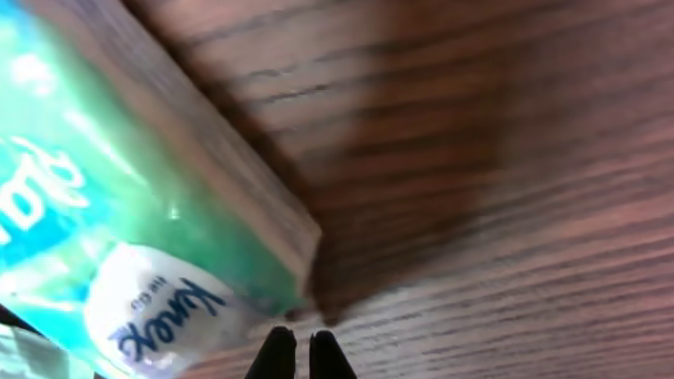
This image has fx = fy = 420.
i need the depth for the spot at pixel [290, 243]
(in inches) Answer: The camera is 3 inches from the spot at pixel [290, 243].
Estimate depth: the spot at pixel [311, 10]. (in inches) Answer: It's 3 inches away.
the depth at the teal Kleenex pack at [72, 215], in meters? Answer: The camera is 0.07 meters from the teal Kleenex pack at [72, 215].
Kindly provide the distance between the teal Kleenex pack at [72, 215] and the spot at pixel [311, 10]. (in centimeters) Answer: I get 5 centimeters.
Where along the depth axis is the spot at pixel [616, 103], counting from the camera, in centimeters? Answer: Its depth is about 8 centimeters.
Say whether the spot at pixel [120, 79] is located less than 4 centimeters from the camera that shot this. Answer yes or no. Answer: no
